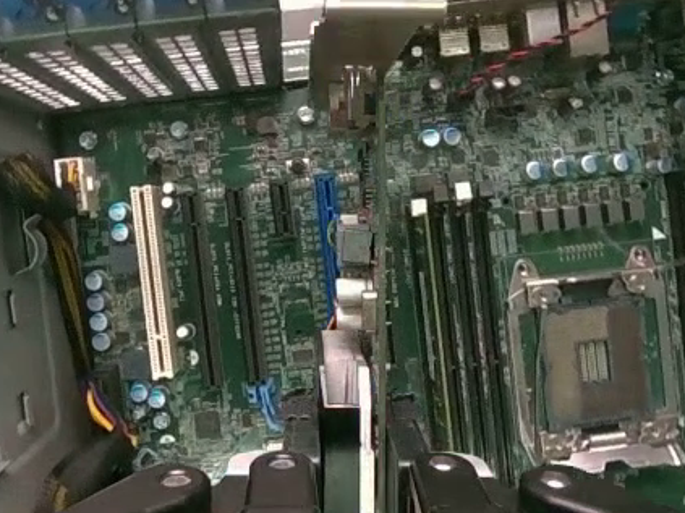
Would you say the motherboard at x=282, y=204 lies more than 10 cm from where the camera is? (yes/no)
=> yes
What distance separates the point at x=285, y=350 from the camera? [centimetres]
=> 29.6 cm
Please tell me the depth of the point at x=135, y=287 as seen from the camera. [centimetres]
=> 29.0 cm
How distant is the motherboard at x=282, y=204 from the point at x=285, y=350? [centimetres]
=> 6.7 cm
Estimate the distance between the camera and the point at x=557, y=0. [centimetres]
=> 26.8 cm
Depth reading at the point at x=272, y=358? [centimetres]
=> 29.6 cm
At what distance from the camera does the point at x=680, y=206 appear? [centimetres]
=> 30.4 cm
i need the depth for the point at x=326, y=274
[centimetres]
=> 29.3 cm
